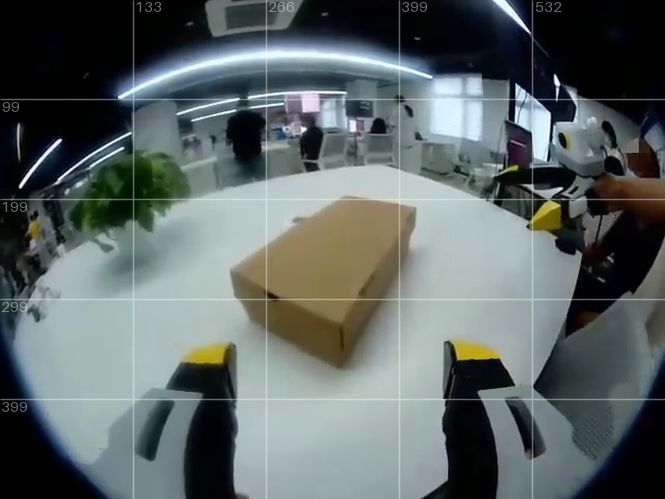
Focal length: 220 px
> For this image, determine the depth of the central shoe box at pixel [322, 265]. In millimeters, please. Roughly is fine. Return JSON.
{"answer_mm": 249}
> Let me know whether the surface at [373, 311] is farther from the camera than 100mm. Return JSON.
{"answer": true}
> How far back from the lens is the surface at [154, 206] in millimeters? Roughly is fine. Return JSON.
{"answer_mm": 375}
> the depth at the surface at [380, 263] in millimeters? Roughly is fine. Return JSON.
{"answer_mm": 252}
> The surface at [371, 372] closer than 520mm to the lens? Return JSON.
{"answer": true}
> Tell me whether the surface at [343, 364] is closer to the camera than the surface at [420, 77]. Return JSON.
{"answer": true}
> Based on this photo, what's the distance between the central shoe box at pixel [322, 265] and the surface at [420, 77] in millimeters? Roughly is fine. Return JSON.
{"answer_mm": 6299}
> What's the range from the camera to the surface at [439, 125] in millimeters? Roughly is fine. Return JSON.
{"answer_mm": 4309}
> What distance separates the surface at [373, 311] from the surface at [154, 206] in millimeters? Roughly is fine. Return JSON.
{"answer_mm": 528}
